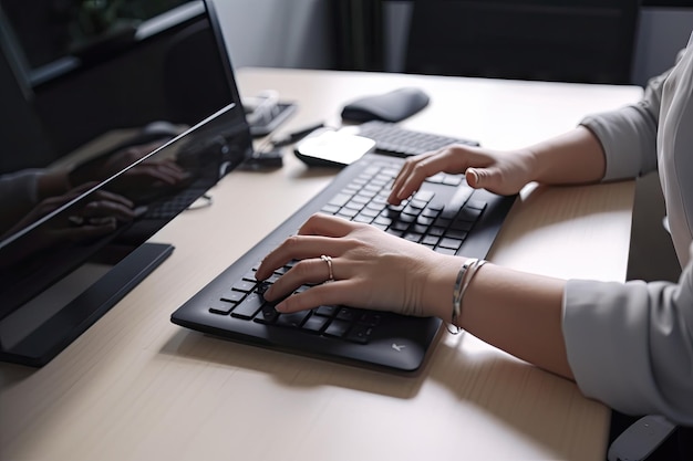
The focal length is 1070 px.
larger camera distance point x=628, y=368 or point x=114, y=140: point x=114, y=140
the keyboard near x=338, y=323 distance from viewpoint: 89.9 cm
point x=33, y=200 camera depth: 88.5 cm
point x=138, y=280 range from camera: 102.4 cm
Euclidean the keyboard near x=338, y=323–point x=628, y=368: 23.7 cm
